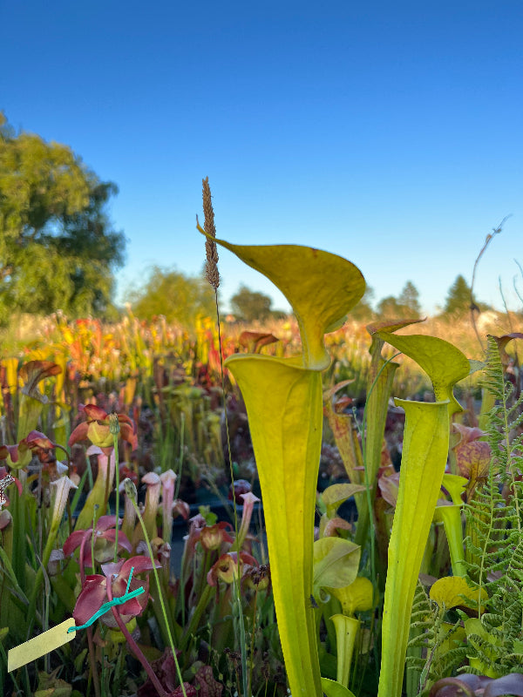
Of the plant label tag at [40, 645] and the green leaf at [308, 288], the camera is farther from the plant label tag.
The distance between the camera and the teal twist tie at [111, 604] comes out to 46.0 centimetres.
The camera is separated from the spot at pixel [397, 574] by 44.1 centimetres.
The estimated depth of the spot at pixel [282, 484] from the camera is 41.9 centimetres.
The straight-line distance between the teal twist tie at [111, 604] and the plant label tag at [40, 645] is 5.5 centimetres.
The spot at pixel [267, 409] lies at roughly 40.6 centimetres from the camera.
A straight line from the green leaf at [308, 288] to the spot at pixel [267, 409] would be 7.6 centimetres long.
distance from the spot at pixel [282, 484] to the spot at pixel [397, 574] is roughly 9.8 centimetres
